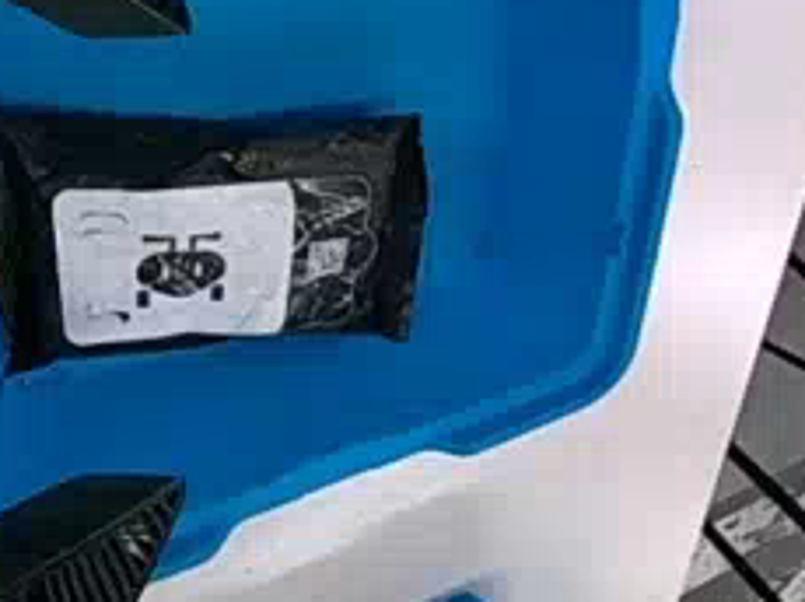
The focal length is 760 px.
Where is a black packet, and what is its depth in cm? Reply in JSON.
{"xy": [180, 232], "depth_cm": 22.8}
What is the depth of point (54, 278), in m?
0.216
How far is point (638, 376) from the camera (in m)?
0.448
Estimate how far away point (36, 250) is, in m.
0.213
